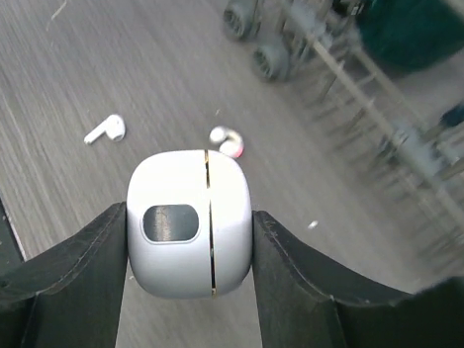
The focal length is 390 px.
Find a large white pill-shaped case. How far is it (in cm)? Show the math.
Pixel: (189, 207)
Opposite edges: (189, 150), (189, 298)
Apparent size = 298 - 150 = 148 px
Physical size ~ 5.2 cm
Depth = focal length * physical size / apparent size = 390 * 5.2 / 148 = 13.7 cm
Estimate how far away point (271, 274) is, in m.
0.100
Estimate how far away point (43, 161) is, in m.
0.284
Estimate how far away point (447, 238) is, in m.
0.284
